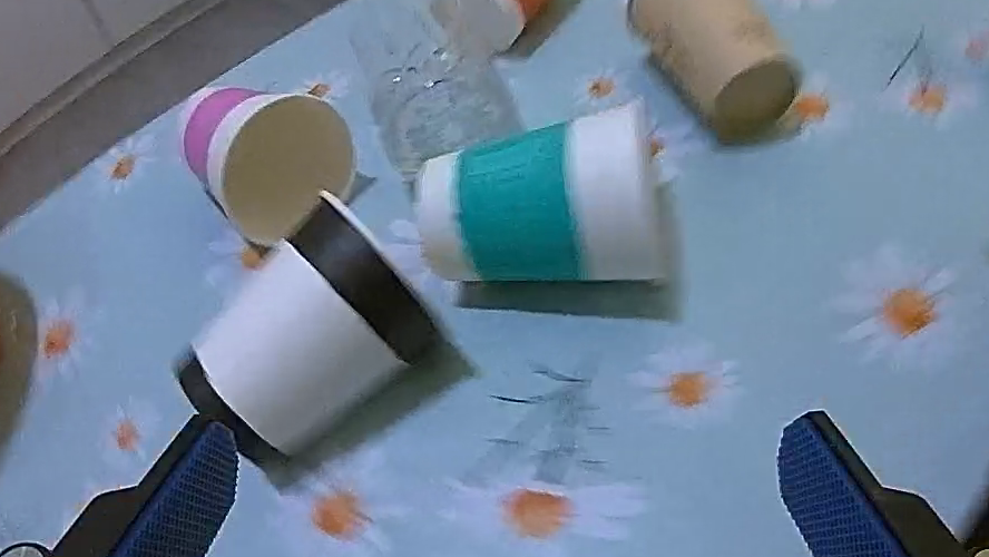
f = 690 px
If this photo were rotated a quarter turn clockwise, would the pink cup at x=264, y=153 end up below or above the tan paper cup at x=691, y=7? above
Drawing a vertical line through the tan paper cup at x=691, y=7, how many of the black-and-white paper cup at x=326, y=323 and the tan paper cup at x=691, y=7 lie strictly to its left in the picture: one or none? one
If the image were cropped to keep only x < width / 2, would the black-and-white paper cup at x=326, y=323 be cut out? no
